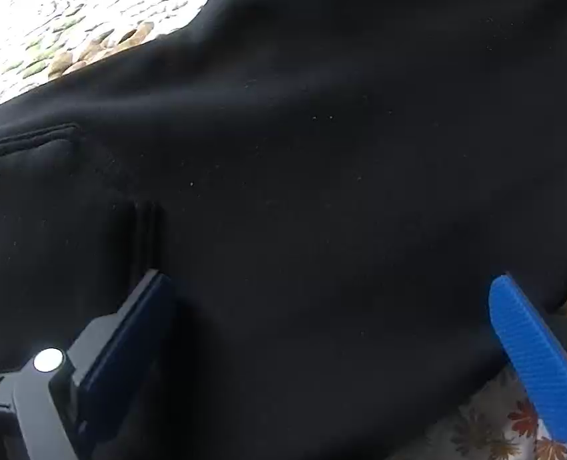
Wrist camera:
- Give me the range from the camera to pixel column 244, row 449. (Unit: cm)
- around 9.7 cm
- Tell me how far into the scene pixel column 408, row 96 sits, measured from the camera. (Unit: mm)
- around 157 mm
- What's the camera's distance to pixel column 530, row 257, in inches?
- around 4.6 in
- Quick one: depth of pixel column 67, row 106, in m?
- around 0.155 m
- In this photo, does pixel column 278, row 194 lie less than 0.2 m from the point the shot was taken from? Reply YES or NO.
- YES
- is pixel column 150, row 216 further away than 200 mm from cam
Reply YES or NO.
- NO
